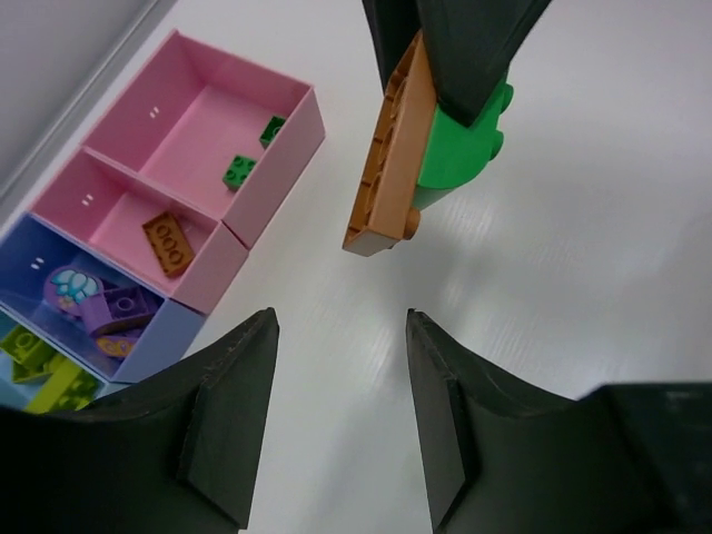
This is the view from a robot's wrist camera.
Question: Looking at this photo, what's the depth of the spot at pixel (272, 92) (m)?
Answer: 0.436

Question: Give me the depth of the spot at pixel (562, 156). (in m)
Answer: 0.422

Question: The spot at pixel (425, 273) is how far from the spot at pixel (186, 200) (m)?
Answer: 0.217

